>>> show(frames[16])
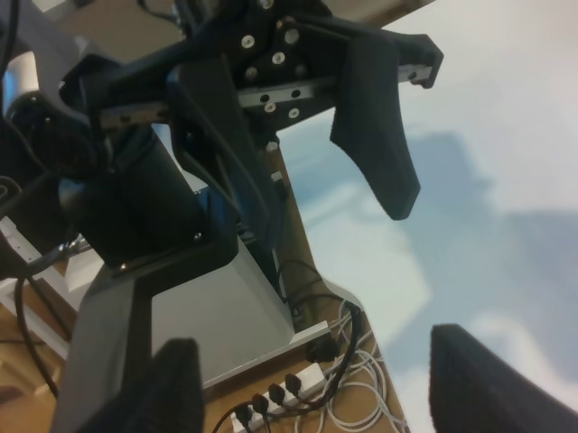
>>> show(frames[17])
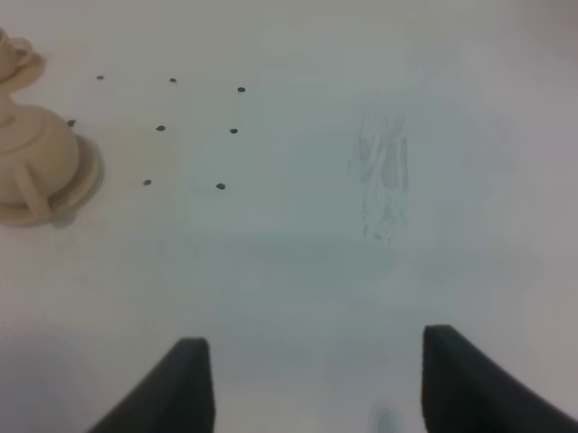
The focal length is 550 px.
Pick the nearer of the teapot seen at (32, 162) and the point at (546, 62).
The teapot seen at (32, 162) is closest.

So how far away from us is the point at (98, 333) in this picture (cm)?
Looks like 40.2 cm.

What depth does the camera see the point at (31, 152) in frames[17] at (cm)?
Close to 43.0 cm.

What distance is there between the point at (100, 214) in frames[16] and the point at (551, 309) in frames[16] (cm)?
Approximately 32.7 cm.

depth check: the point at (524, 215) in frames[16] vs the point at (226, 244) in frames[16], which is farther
Probably the point at (226, 244) in frames[16].

